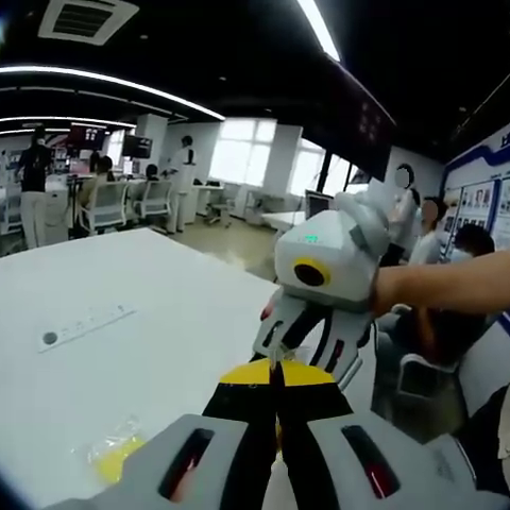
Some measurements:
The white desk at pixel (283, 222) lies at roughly 215.7 centimeters from the camera.
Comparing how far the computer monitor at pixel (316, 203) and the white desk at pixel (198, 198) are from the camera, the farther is the white desk.
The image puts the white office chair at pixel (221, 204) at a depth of 465.2 centimeters.
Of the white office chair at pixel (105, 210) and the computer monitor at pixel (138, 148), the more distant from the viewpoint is the computer monitor.
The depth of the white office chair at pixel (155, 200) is 280.0 centimeters.
